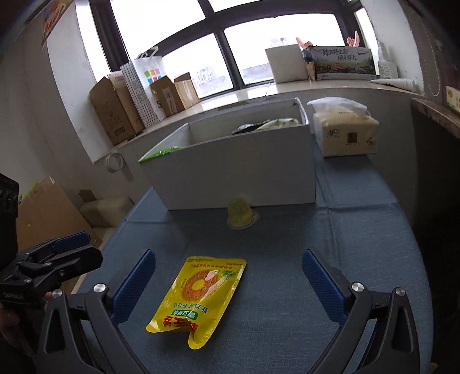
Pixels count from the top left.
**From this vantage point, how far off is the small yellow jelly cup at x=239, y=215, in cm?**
25.2 cm

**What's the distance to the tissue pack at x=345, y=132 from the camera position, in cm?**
26.9 cm

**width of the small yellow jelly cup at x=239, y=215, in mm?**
45 mm

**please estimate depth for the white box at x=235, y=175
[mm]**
250 mm

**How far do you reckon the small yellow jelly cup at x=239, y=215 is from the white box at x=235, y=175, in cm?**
5.7 cm

